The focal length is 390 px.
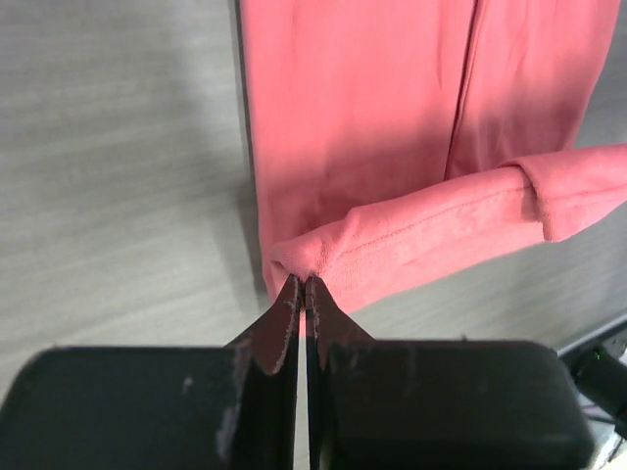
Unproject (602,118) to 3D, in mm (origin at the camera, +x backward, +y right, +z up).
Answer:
(-293, 222, 91)

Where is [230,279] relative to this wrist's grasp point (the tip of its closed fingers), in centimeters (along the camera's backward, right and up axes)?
(-5.6, -4.1, -0.4)

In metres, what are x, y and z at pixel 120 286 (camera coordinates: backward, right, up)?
(-0.179, -0.091, -0.023)

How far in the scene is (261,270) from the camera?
0.695 ft

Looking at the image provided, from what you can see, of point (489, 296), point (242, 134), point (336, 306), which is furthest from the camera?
point (489, 296)

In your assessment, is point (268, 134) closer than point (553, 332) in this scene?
Yes

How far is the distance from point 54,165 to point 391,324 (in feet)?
0.752

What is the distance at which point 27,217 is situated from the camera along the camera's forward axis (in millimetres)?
150

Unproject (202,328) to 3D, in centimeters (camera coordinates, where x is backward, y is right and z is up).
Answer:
(-21.1, -6.2, -5.0)

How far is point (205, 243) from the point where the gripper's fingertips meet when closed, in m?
0.066

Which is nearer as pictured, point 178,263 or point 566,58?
point 178,263

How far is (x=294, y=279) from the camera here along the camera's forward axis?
0.476 feet

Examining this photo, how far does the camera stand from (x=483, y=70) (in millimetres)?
219

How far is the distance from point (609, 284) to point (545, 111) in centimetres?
29.4

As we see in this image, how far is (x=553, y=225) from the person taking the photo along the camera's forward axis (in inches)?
7.88

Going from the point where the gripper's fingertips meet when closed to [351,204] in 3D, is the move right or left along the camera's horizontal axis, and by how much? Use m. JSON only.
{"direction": "right", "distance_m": 0.024}

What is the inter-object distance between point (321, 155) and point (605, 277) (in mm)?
403

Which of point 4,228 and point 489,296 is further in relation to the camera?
point 489,296

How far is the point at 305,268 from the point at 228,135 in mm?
70

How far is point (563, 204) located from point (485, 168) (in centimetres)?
5.8

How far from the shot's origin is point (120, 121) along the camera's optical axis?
0.493ft

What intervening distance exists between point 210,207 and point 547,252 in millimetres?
304

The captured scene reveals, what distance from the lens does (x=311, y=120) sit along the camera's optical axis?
0.607 ft

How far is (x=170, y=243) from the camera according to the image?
0.181m

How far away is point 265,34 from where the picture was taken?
0.159 m

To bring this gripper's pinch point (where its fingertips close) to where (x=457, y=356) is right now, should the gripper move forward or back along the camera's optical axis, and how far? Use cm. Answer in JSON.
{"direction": "back", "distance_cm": 11.5}

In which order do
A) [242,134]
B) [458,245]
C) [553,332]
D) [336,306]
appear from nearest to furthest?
1. [336,306]
2. [242,134]
3. [458,245]
4. [553,332]
